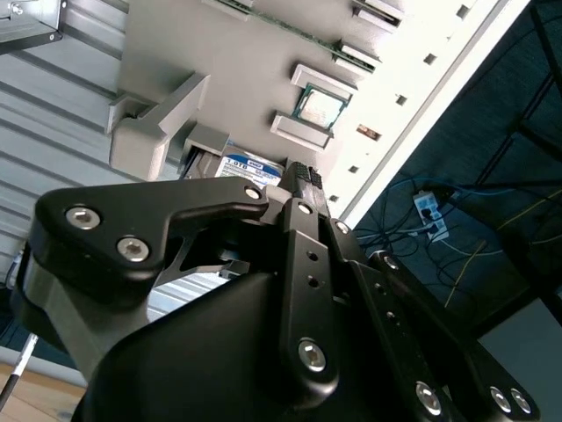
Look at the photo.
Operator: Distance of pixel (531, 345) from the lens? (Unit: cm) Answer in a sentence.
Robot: It's roughly 140.4 cm from the lens.
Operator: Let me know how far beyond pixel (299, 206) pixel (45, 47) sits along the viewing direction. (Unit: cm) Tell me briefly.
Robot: Roughly 18.2 cm.
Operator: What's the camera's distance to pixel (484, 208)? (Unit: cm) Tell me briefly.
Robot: 127.4 cm or so.
